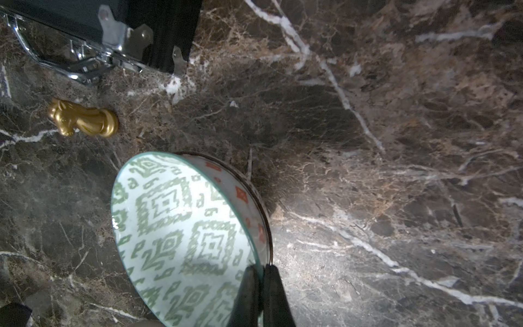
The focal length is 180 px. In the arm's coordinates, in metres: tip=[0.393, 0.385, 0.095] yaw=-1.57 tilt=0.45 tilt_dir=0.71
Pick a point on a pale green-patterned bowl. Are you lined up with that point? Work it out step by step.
Pale green-patterned bowl: at (191, 229)
Spot straight below the gripper: (285, 216)
Gap right in the image: about -0.074 m
Gap up in the image: about -0.006 m
Image right, in the arm's axes = (cos(yaw), sin(yaw)) = (cos(-1.57), sin(-1.57)) = (0.001, -1.000)
Image up, in the arm's axes = (-sin(yaw), cos(yaw)) = (1.000, 0.001)
Move = gap right * image right + gap up * image up = -0.074 * (0.001, -1.000) + (-0.006) * (1.000, 0.001) = (-0.006, 0.074) m
New position = tip + move = (0.393, 0.385) + (-0.006, 0.074) = (0.387, 0.459) m
Distance to move = sqrt((-0.006)^2 + 0.074^2) = 0.074 m
Lined up (within 0.02 m)? 0.074 >= 0.02, so no
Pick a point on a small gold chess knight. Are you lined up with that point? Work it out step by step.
Small gold chess knight: at (97, 121)
Spot straight below the gripper: (285, 216)
Gap right in the image: about -0.188 m
Gap up in the image: about 0.081 m
Image right, in the arm's axes = (cos(yaw), sin(yaw)) = (cos(-1.57), sin(-1.57)) = (0.001, -1.000)
Image up, in the arm's axes = (-sin(yaw), cos(yaw)) = (1.000, 0.001)
Move = gap right * image right + gap up * image up = -0.188 * (0.001, -1.000) + 0.081 * (1.000, 0.001) = (0.081, 0.188) m
New position = tip + move = (0.393, 0.385) + (0.081, 0.188) = (0.474, 0.573) m
Distance to move = sqrt(0.081^2 + 0.188^2) = 0.205 m
Lined up (within 0.02 m)? 0.205 >= 0.02, so no
